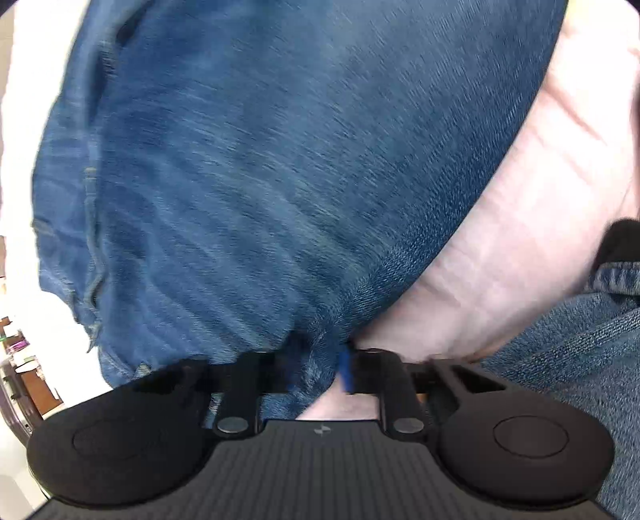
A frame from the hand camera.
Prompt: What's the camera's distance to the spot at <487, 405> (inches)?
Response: 2.4 inches

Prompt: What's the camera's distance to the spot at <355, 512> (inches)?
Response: 1.4 inches

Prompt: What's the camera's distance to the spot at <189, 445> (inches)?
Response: 2.0 inches

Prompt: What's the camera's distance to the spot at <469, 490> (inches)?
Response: 1.5 inches

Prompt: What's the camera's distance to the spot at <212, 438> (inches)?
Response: 2.2 inches

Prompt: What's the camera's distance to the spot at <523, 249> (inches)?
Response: 4.0 inches

